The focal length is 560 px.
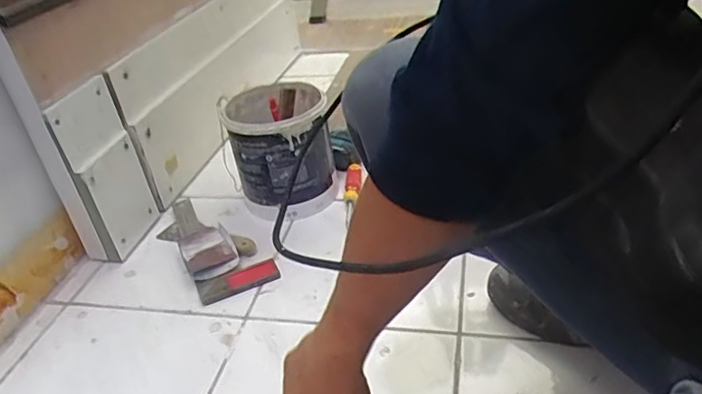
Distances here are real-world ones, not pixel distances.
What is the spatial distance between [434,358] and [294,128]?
436 mm

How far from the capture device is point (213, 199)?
40.97 inches

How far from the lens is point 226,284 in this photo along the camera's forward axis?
0.846 meters

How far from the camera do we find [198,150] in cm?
98.5

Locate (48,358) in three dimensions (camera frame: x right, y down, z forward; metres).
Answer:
(-0.415, 0.221, 0.763)

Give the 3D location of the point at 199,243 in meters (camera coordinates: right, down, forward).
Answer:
(-0.245, 0.075, 0.901)

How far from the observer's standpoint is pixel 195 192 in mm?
1041

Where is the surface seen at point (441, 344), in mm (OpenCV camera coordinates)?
(116, 191, 718)

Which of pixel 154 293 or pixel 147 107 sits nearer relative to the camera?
pixel 147 107

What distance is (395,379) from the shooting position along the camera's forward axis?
0.677 meters

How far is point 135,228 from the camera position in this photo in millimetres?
995

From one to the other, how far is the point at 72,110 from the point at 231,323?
350 mm

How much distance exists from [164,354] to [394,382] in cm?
32.0

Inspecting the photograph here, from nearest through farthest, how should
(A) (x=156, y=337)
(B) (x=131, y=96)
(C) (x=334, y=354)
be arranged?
1. (C) (x=334, y=354)
2. (B) (x=131, y=96)
3. (A) (x=156, y=337)

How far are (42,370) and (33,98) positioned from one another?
367mm

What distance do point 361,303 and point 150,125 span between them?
0.494 m

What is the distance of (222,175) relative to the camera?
3.354ft

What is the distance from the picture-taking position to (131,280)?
88.1 centimetres

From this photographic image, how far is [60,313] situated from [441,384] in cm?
57.4

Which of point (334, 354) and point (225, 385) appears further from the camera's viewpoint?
point (225, 385)

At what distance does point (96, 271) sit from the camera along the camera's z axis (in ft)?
2.995

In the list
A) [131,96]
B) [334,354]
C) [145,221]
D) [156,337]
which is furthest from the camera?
[145,221]
